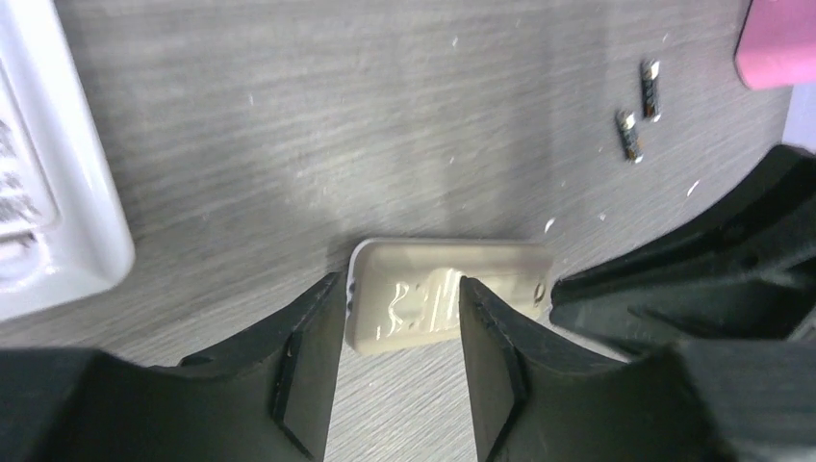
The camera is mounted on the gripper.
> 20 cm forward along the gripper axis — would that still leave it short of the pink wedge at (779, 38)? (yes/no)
yes
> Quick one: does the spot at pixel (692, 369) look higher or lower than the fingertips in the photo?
lower
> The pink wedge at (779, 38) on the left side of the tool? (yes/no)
no
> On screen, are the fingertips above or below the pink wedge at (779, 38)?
below
